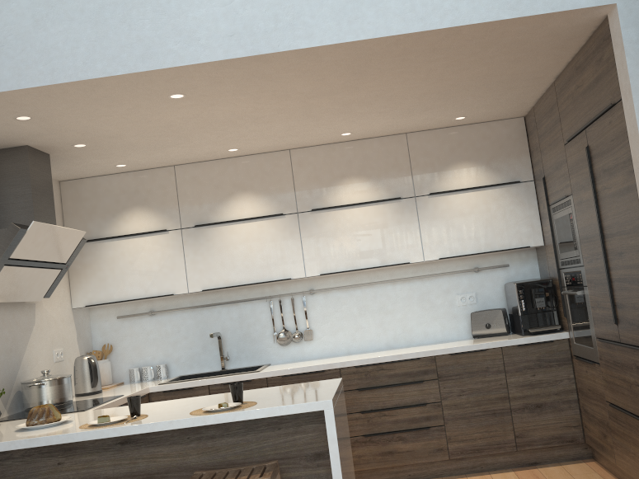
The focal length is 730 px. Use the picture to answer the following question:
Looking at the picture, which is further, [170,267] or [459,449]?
[170,267]

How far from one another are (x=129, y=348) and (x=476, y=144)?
303cm

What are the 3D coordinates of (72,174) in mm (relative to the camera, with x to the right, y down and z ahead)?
(-1763, -467, 5309)

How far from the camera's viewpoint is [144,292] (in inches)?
212

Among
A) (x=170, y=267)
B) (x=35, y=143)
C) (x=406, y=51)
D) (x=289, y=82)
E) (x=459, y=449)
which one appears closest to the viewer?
(x=406, y=51)

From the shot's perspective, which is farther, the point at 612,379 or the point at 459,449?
the point at 459,449

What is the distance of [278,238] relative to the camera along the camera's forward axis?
532 cm

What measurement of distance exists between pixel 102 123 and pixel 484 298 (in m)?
3.01

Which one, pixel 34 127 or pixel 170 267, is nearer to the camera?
pixel 34 127

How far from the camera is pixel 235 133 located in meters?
4.70

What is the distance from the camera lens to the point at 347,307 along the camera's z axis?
5558mm

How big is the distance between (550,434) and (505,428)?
11.8 inches

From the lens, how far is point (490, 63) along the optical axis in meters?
3.83

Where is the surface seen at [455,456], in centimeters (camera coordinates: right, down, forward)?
(90, 144, 484)

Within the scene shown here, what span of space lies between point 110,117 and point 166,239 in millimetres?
1547

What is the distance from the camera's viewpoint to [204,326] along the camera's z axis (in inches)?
222

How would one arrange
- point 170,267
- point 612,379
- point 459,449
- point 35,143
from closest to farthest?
point 612,379 < point 35,143 < point 459,449 < point 170,267

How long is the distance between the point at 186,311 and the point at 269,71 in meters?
2.64

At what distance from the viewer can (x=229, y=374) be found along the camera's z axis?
5.04 metres

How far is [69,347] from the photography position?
5.29 meters

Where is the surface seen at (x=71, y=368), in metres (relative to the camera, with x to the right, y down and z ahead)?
(-1.76, 0.91, 5.27)

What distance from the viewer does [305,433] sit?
3.36 m

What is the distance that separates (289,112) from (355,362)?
68.5 inches
